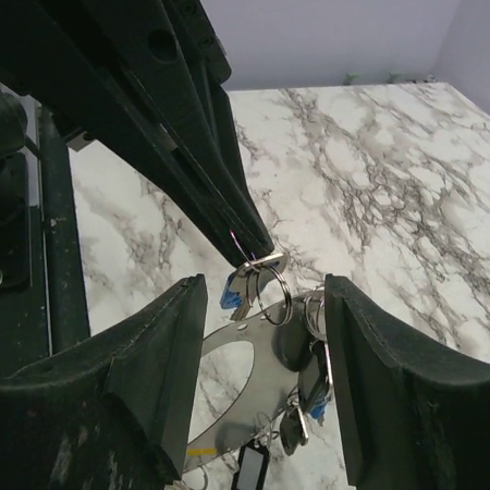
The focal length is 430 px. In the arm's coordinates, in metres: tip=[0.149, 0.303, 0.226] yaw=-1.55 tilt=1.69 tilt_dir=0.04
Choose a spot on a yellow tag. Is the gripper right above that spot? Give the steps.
Yellow tag: at (195, 451)
Spot straight below the gripper: (253, 329)
Error right in the image: about -0.017 m
Error up in the image: about -0.015 m
Image right, in the arm's axes = (cos(yaw), sin(yaw)) = (cos(-1.55), sin(-1.55)) = (0.021, -1.000)
Image up, in the arm's axes = (-sin(yaw), cos(yaw)) = (1.000, 0.021)
Move = error right * image right + error up * image up = -0.017 * (0.021, -1.000) + (-0.015) * (1.000, 0.021) = (-0.015, 0.017) m
Target = tip + move = (0.149, 0.303) + (-0.015, 0.017) = (0.134, 0.320) m
Distance to move = sqrt((-0.015)^2 + 0.017^2) = 0.023 m
Lined up (within 0.02 m)? 0.023 >= 0.02, so no
